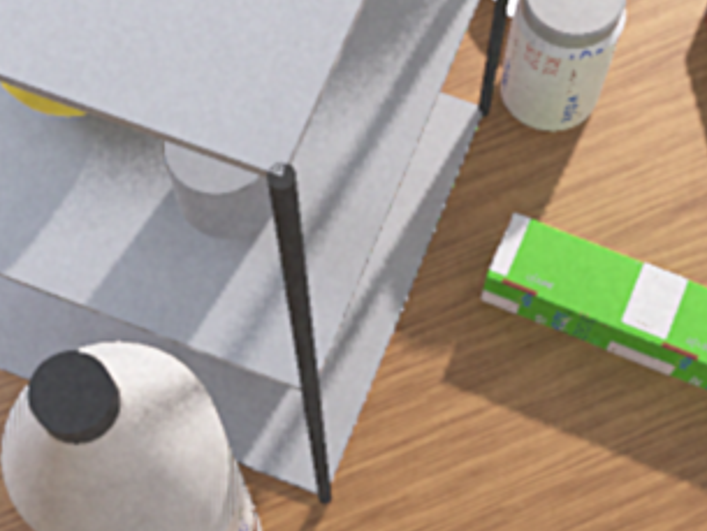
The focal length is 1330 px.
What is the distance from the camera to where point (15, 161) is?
1.964ft

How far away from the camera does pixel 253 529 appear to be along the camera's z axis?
0.69m

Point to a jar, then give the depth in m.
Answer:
(562, 38), 0.742 m

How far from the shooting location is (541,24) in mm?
743

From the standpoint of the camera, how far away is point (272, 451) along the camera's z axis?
2.499 feet

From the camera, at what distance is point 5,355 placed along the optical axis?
784mm

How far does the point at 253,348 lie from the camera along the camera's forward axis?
56.5cm

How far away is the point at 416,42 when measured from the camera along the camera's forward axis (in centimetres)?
62.0
